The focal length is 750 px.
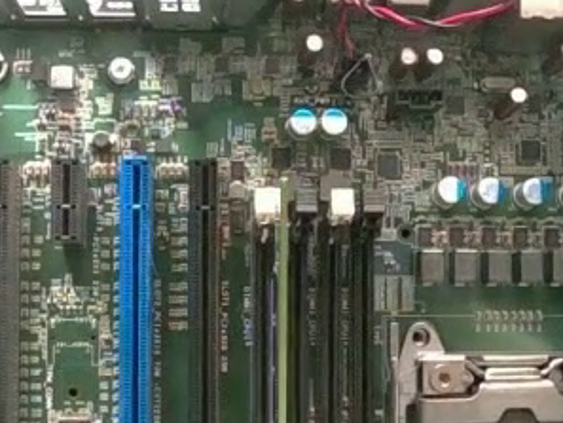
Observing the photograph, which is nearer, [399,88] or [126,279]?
[126,279]

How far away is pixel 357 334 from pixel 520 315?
53 mm

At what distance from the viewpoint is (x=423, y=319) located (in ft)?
0.77

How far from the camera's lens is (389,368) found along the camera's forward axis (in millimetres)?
229

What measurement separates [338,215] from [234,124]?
0.05 metres

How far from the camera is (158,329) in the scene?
0.23m

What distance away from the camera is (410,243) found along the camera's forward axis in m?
0.24

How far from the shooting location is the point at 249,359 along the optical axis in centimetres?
22.8

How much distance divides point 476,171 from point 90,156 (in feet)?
0.40

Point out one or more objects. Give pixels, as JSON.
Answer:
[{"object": "ram", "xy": [283, 403]}]

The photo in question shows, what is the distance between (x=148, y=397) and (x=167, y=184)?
6.5 centimetres

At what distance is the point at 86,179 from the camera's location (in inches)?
8.98

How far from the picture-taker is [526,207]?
0.24 metres

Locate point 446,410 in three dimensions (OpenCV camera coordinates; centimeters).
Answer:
(5.0, 6.0, 22.3)

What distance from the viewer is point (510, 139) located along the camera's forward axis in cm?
24.6

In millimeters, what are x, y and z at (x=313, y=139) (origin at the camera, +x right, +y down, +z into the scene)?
(10, -22, 239)
